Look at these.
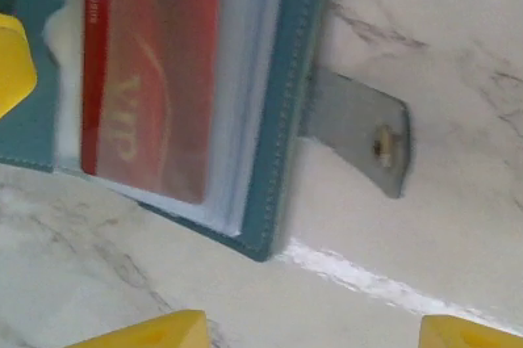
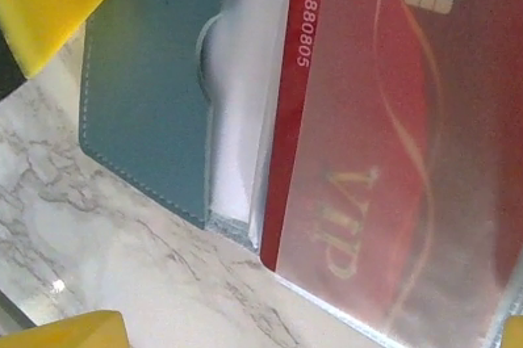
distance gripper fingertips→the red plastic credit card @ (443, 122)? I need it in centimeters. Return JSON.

{"answer_cm": 4.5}

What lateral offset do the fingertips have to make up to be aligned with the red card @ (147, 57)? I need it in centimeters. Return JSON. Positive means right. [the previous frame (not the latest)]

{"right_cm": -5.3}

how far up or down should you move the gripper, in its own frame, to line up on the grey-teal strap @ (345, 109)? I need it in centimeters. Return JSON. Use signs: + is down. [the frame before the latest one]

{"down_cm": -1.8}

